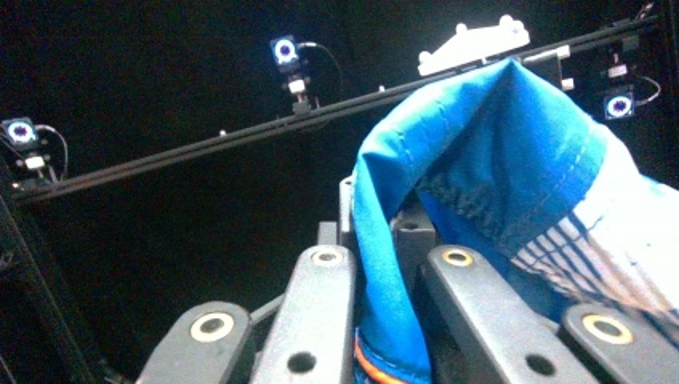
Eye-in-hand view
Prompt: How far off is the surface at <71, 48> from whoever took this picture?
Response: 111.1 centimeters

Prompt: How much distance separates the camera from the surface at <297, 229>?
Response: 123.0 centimeters

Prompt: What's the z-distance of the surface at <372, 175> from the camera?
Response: 8.5 centimeters

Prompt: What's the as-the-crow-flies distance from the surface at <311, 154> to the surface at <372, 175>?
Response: 110.0 centimeters

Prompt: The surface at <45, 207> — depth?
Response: 121.4 centimeters

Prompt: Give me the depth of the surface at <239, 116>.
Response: 115.3 centimeters

